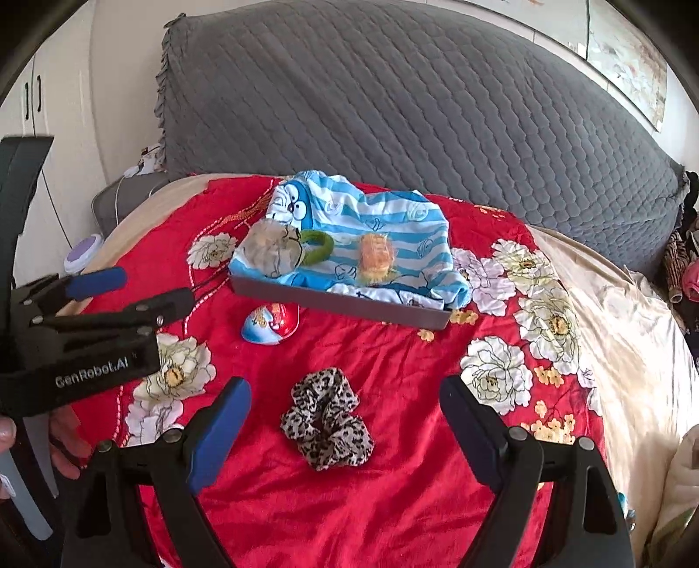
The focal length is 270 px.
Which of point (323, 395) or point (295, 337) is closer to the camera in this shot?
point (323, 395)

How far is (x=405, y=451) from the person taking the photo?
22.6 centimetres

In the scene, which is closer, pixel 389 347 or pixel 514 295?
pixel 389 347

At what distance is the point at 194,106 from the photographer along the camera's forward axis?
53.0cm

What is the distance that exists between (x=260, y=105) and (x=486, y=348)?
29.86 inches

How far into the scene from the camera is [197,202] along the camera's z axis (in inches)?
19.71

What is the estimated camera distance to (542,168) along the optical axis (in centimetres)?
54.2

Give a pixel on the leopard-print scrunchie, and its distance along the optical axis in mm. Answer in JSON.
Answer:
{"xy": [326, 418], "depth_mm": 238}

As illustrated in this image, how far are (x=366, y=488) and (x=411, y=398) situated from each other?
107 millimetres

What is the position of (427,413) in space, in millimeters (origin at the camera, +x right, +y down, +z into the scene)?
(83, 111, 252)

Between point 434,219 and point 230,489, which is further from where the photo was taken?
point 434,219

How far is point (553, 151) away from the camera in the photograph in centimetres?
49.8

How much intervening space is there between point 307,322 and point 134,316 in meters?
0.248

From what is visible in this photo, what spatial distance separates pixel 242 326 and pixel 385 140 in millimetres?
569

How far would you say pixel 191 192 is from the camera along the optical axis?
0.555 metres

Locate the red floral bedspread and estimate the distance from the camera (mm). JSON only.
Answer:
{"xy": [393, 349], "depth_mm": 314}

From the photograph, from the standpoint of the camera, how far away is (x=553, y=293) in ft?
1.199

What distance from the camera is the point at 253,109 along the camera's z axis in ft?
1.815

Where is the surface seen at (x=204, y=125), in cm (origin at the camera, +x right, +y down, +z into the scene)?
(-41.9, -52.8, 57.4)
